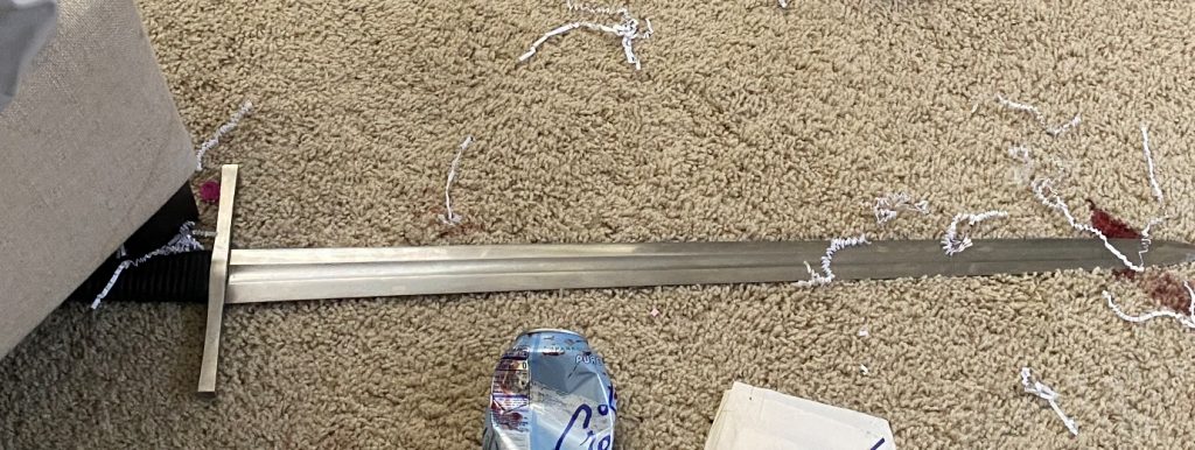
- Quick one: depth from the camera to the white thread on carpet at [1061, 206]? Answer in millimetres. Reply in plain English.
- Estimated at 1121 mm.
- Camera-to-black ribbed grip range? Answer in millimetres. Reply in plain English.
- Somewhere near 1017 mm.
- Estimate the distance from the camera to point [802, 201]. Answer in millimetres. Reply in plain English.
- Point [802, 201] sits about 1106 mm away.
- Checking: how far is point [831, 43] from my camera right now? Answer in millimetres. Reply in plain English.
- Roughly 1163 mm.
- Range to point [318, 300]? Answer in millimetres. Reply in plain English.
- I'd estimate 1036 mm.
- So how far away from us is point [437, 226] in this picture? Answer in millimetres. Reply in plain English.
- Roughly 1070 mm from the viewpoint.
